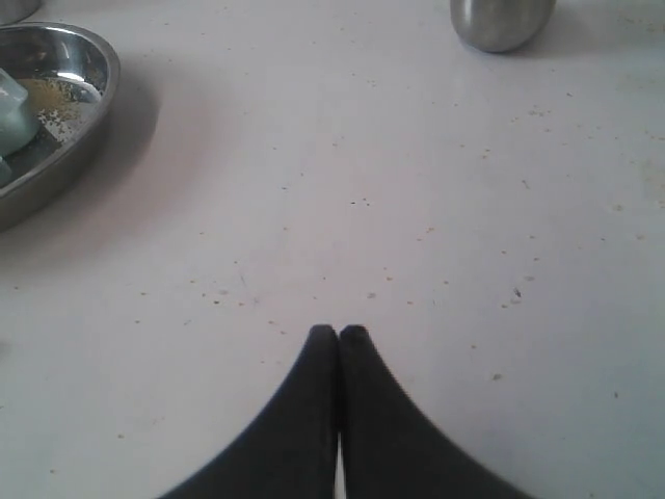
Less than 100 mm from the camera: is that where the point at column 428, row 233 is? Reply YES or NO. NO
The point at column 658, row 180 — depth? Measure in millimetres. approximately 258 mm
Can you estimate how far the point at column 596, row 296 is from the point at column 642, row 227? Measure in millimetres. approximately 50 mm
Range to the point at column 642, row 174? Measure in millimetres. approximately 262 mm
Tell me how far into the scene the point at column 67, row 101 sits, measured from the camera. Measure in millimetres. approximately 350 mm
